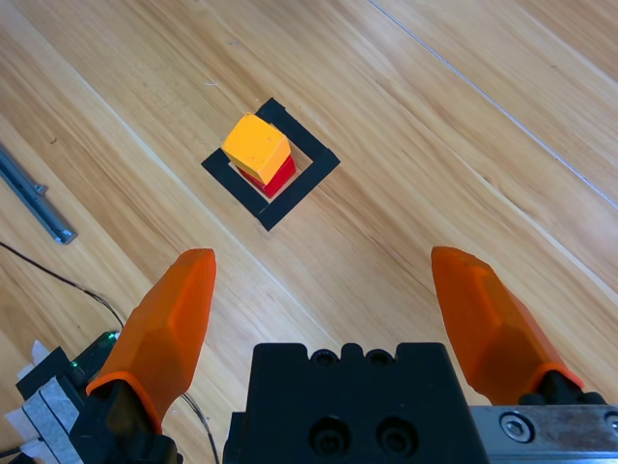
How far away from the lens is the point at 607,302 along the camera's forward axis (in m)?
0.352

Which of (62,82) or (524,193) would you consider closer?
(524,193)

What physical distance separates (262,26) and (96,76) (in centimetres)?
19.3

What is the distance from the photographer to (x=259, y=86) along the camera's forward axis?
1.325ft

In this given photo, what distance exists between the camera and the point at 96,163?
40.1 centimetres

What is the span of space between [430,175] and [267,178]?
16.5 cm

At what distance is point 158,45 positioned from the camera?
41.8cm

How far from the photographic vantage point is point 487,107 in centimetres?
38.6

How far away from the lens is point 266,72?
0.406 m

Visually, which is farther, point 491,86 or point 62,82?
point 62,82

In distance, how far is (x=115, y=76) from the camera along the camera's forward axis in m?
0.415

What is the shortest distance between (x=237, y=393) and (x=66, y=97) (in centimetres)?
36.9

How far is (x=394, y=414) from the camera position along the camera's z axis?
2.72 inches

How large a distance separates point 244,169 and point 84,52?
259 millimetres

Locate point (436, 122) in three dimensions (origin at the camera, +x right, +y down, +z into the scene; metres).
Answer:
(0.131, -0.121, 0.387)

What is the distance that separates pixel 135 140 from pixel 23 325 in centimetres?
22.0

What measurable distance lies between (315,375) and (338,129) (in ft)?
1.139

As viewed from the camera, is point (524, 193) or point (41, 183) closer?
point (524, 193)

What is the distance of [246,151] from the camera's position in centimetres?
30.9

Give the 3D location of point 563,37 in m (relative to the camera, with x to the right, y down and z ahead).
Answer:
(0.267, -0.213, 0.393)

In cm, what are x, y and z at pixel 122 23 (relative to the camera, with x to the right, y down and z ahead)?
(-21.2, -24.5, 42.5)
